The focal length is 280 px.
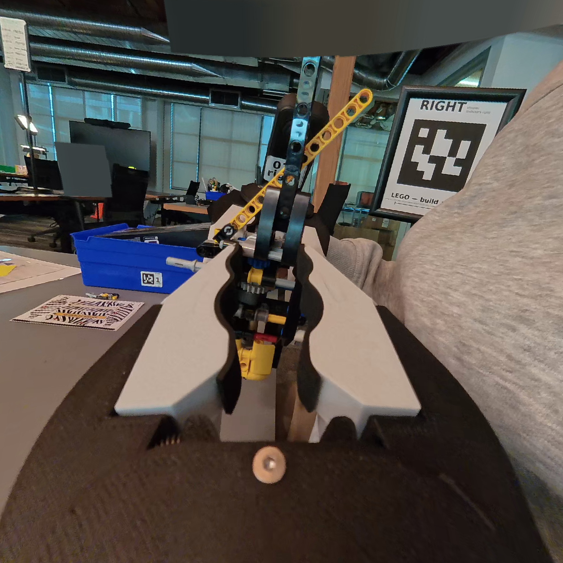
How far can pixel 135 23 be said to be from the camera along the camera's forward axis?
12.460 feet

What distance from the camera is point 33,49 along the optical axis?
4407 mm

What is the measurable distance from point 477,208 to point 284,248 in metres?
0.159

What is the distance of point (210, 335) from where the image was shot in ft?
0.268

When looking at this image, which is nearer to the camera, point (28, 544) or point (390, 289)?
point (28, 544)

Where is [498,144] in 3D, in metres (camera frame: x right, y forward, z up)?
(0.176, 0.230, 0.112)

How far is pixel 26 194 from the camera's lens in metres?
2.041

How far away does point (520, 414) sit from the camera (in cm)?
12.8

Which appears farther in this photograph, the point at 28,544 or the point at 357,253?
the point at 357,253

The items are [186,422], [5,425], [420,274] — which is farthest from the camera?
[5,425]

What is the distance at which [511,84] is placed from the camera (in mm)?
2407

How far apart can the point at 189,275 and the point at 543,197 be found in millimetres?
501

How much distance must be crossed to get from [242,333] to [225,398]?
0.338ft

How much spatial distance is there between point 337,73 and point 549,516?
3222 millimetres

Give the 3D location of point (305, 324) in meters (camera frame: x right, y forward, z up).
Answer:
(0.014, 0.175, -0.027)

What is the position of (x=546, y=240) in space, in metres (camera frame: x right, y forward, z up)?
(0.138, 0.149, 0.022)

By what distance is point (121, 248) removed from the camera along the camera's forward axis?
0.507m

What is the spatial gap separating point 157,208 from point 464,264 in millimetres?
4953

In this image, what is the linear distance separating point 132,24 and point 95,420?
5630 millimetres

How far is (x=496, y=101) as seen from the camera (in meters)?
0.619

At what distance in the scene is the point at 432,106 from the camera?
663 mm

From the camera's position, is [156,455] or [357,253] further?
[357,253]

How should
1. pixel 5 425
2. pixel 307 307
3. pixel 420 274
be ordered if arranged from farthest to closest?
1. pixel 5 425
2. pixel 420 274
3. pixel 307 307
